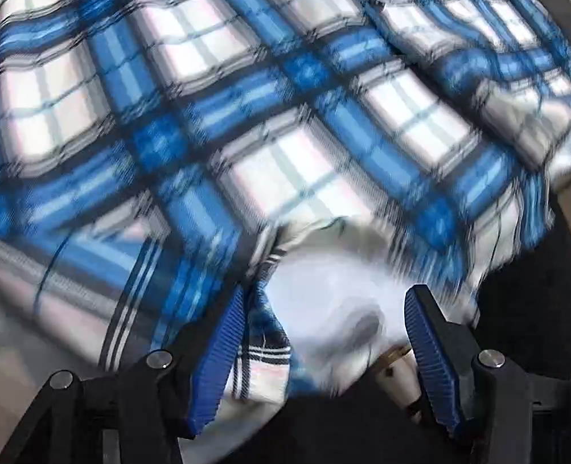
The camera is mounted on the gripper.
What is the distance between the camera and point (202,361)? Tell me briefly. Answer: About 3.2in.
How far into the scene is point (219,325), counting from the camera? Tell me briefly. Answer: That's 3.7in.
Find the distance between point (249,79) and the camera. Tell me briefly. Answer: Around 6.0in.
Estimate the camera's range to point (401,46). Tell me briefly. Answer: Approximately 6.8in.
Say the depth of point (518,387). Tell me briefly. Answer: Looks like 2.3in.
